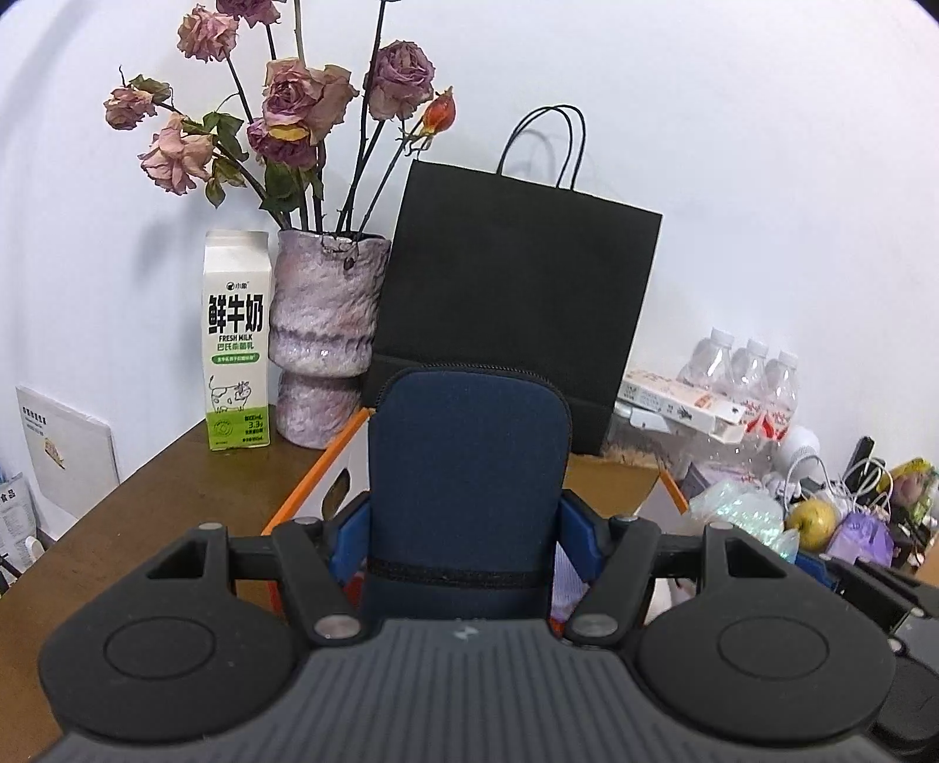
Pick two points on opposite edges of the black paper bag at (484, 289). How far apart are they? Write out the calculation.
True span ≈ 24.4 cm
Opposite edges: (387, 267), (636, 324)
Apparent span = √((636 - 387)² + (324 - 267)²) = 255 px
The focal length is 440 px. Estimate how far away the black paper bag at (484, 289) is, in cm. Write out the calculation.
Distance = focal length · true span / apparent span = 440 · 24.4 / 255 = 42.1 cm
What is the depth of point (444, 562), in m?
0.129
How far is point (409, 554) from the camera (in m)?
0.129
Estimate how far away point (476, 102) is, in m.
0.436
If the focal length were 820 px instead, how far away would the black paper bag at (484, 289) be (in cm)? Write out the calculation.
Distance = focal length · true span / apparent span = 820 · 24.4 / 255 = 78.5 cm
